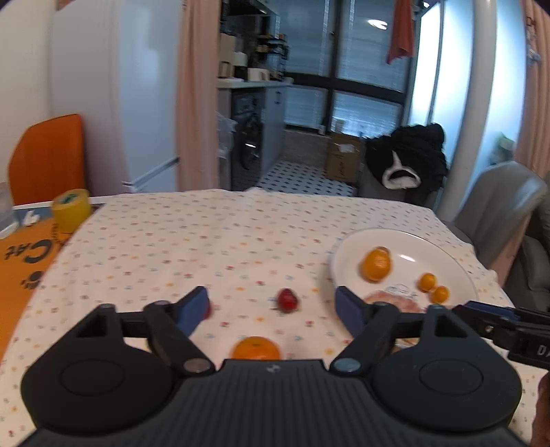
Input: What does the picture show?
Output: A gripper's black fingers reach over a table with a floral cloth, a white plate and some small round orange and red items, with a kitchen area behind.
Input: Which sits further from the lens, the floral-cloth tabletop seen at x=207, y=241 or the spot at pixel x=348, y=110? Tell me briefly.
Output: The spot at pixel x=348, y=110 is further.
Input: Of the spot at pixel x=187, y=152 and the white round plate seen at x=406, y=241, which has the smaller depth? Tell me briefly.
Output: That's the white round plate seen at x=406, y=241.
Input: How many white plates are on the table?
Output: One
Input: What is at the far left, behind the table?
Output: An orange chair
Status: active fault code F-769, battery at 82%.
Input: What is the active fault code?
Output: The active fault code is F-769.
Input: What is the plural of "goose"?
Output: The plural of "goose" is "geese".
